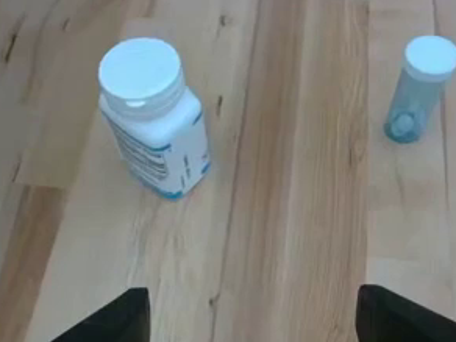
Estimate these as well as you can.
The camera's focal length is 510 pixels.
Split the photo with one vertical cut so the white bottle at <150, 106> and the small pale-blue bottle at <431, 55> land in different parts: is the white bottle at <150, 106> in the left or right part?

left

Someone meant to say 'the right one' of the small pale-blue bottle at <431, 55> and the white bottle at <150, 106>, as the camera sees them, but said 'the left one' by mistake. Which did they intend, the small pale-blue bottle at <431, 55> or the white bottle at <150, 106>?

the small pale-blue bottle

